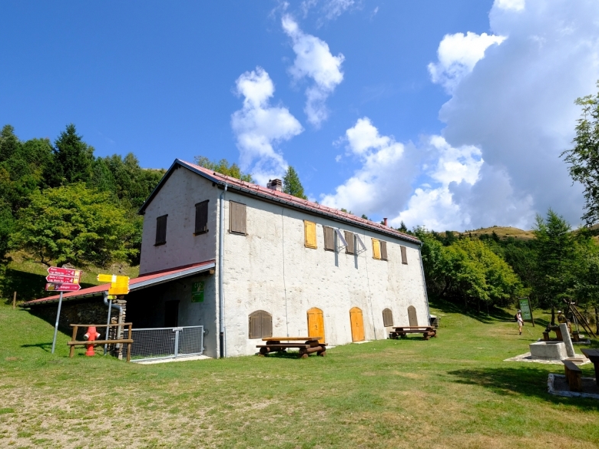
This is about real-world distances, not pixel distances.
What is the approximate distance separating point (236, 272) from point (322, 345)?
4.58 meters

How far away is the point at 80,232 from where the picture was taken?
2382cm

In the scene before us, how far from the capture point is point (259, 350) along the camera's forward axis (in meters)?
15.1

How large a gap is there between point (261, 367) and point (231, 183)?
807 cm

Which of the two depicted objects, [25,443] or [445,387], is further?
[445,387]

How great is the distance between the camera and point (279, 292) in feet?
54.9

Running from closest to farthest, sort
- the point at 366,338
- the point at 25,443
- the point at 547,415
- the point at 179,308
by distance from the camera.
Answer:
the point at 25,443 < the point at 547,415 < the point at 179,308 < the point at 366,338

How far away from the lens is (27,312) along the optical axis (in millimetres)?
16552

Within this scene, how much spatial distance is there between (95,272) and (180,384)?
29796 mm

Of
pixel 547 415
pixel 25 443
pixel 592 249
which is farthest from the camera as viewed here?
pixel 592 249

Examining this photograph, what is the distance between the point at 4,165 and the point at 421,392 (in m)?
55.2

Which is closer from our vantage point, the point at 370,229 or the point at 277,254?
the point at 277,254

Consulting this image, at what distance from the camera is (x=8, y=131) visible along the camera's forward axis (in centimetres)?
6331

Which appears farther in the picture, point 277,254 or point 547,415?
point 277,254

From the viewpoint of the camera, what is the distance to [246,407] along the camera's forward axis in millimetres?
6182

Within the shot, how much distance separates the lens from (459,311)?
40442 millimetres

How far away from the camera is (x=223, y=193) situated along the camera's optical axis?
51.0 feet

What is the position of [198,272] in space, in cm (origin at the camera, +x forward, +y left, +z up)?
(1419, 400, -188)

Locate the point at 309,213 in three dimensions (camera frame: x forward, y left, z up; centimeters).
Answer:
(1938, -49, 57)

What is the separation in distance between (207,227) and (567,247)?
4224cm

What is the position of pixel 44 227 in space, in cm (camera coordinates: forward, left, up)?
(2308, 1657, -20)

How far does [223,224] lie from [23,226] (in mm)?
17316

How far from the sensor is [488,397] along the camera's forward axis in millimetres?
6608
